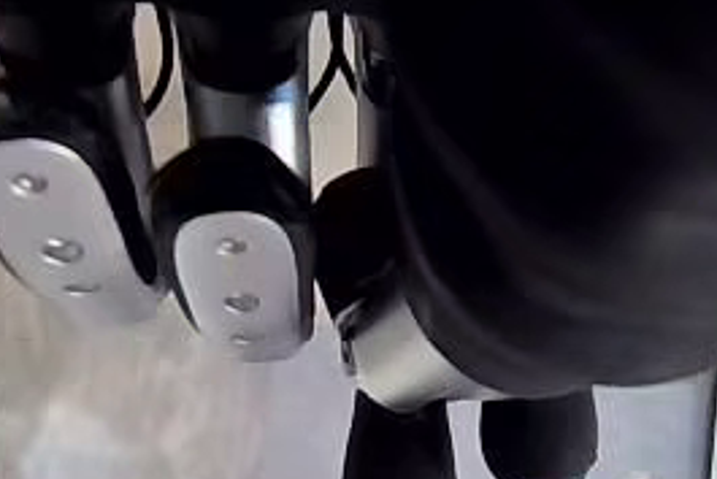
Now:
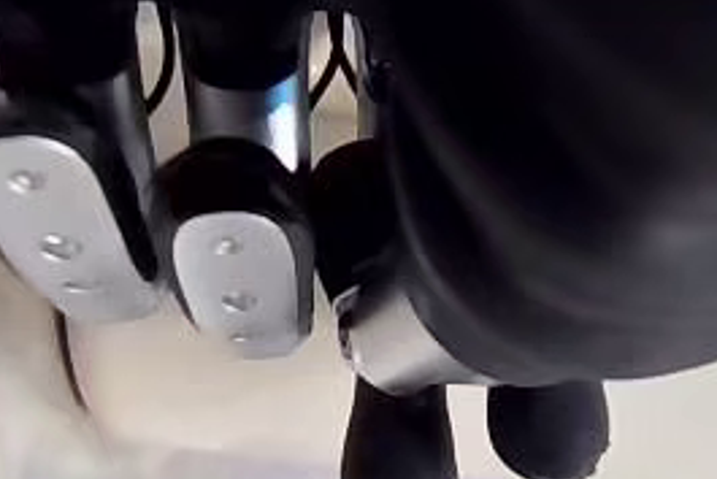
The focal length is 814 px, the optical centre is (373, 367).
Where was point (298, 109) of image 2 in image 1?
on the gripper
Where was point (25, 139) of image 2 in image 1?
moved
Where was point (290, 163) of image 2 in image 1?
on the gripper
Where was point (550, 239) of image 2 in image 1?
on the gripper
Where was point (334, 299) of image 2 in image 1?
on the gripper
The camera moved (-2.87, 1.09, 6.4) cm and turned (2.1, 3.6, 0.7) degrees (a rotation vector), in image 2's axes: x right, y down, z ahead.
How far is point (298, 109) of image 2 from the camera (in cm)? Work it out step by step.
Match in image 1: it moves with the camera, so can't triangulate
Estimated depth ≈ 10.4 cm
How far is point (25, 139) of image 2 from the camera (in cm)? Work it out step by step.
Match in image 1: it moved, so can't triangulate
Estimated depth ≈ 8.5 cm
